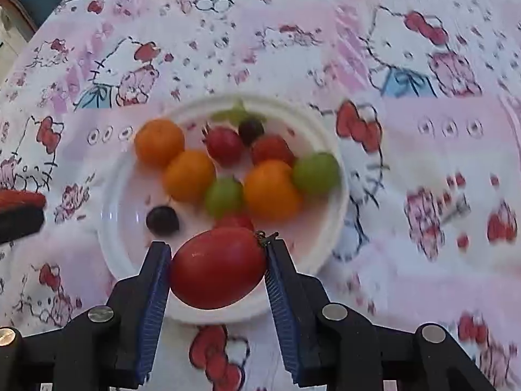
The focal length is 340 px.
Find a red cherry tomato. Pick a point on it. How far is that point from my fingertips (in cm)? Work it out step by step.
Where the fingertips would meet: at (220, 257), depth ≈ 12.9 cm
Red cherry tomato: at (217, 266), depth ≈ 10.5 cm
Ahead = object depth - fingertip depth = 10.5 - 12.9 = -2.4 cm
Right of the fingertips ≈ -0.1 cm
Down from the fingertips ≈ -0.4 cm
Distance = sqrt(ahead^2 + right^2 + down^2) = sqrt((-2.4)^2 + (-0.1)^2 + (-0.4)^2) = 2.4 cm
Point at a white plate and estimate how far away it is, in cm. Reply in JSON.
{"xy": [132, 190], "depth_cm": 29.2}
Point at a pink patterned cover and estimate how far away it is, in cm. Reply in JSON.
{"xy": [486, 79], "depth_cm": 22.4}
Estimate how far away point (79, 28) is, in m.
0.443
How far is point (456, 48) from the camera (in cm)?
25.3
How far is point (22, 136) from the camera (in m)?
0.365
